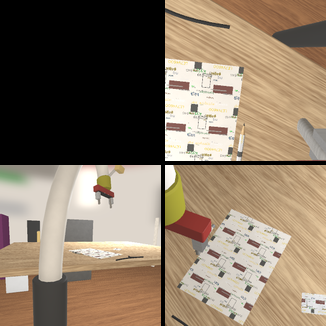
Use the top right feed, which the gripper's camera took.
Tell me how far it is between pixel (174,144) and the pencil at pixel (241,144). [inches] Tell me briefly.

The 3D distance between pixel (174,144) and the pencil at pixel (241,144) comes to 5.4 inches.

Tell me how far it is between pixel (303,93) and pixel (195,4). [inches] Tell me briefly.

The 3D distance between pixel (303,93) and pixel (195,4) comes to 10.7 inches.

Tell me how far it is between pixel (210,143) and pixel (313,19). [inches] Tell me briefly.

The 3D distance between pixel (210,143) and pixel (313,19) comes to 43.8 inches.

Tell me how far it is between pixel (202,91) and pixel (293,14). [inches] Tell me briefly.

The 3D distance between pixel (202,91) and pixel (293,14) comes to 40.8 inches.

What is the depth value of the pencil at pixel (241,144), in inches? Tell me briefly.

In this image, the depth of the pencil at pixel (241,144) is roughly 17.6 inches.

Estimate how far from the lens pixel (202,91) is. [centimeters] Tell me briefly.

In camera coordinates, pixel (202,91) has a depth of 42.7 centimeters.

